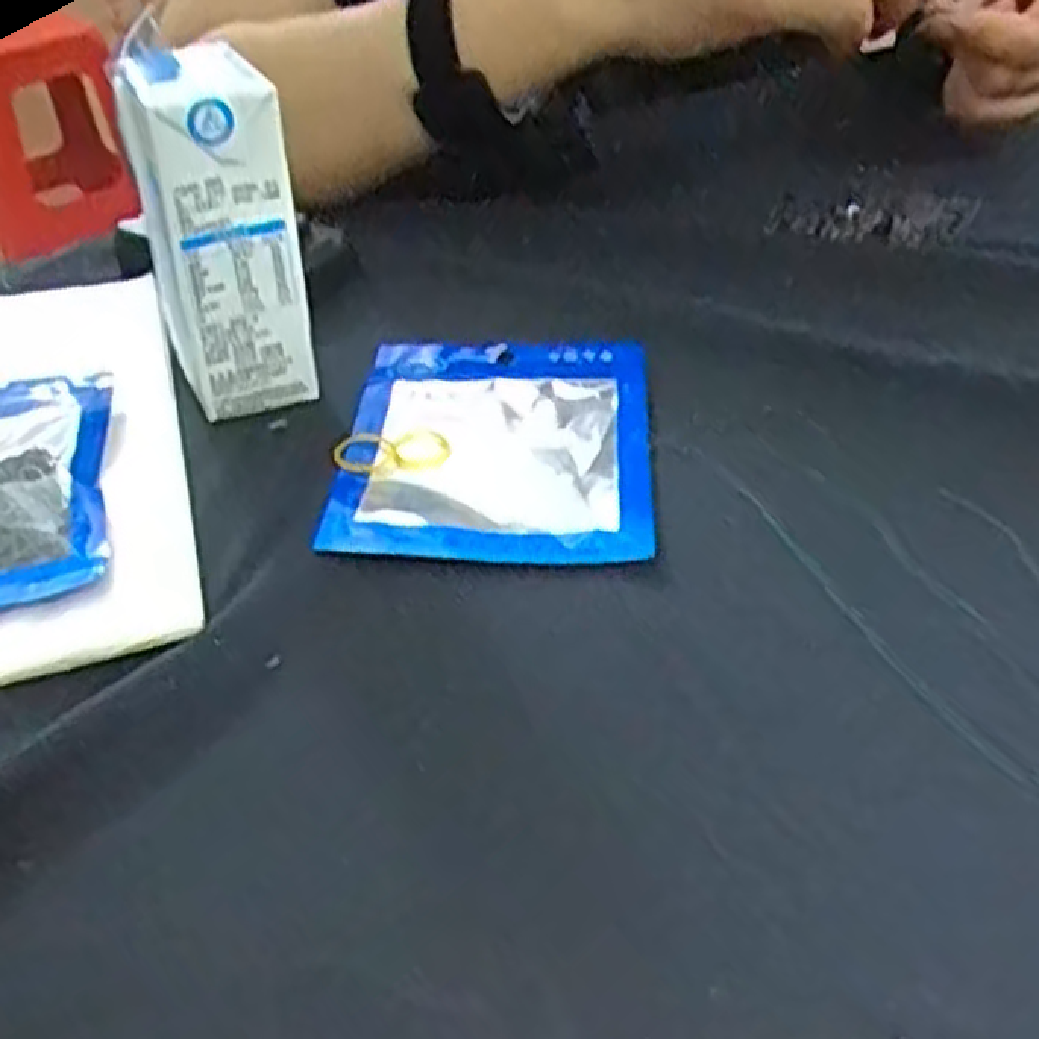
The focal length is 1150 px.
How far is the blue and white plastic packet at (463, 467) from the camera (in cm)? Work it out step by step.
Opposite edges: (334, 456), (650, 456)
Real size ~ 10.4 cm
Size in pixels = 650 - 334 = 316 px
Depth = focal length * real size / size in pixels = 1150 * 10.4 / 316 = 37.8 cm
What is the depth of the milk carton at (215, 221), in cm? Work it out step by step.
Opposite edges: (149, 19), (230, 420)
Real size ~ 14.0 cm
Size in pixels = sqrt((230 - 149)**2 + (420 - 19)**2) = 409 px
Depth = focal length * real size / size in pixels = 1150 * 14.0 / 409 = 39.4 cm
